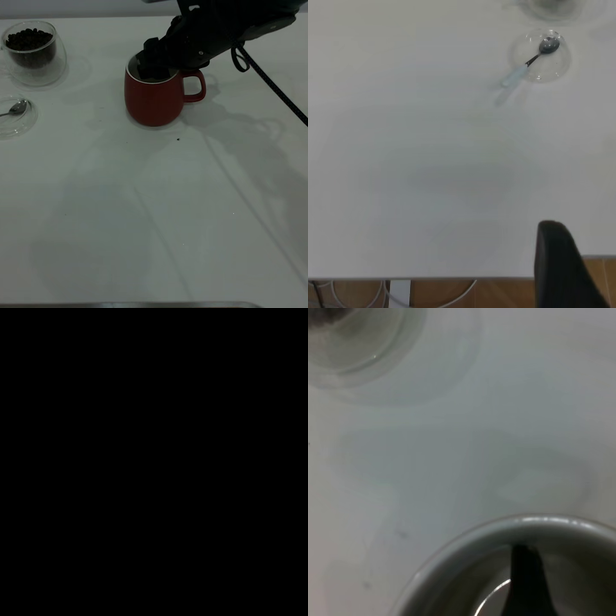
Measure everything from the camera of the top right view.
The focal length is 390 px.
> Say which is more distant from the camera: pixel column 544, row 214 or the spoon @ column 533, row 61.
the spoon @ column 533, row 61
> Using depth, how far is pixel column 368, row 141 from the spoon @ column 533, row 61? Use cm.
26.1cm
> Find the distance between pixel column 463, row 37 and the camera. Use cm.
60.0cm
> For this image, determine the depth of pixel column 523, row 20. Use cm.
61.2cm
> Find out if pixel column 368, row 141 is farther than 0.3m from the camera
yes
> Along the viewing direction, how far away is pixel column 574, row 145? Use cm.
51.8cm
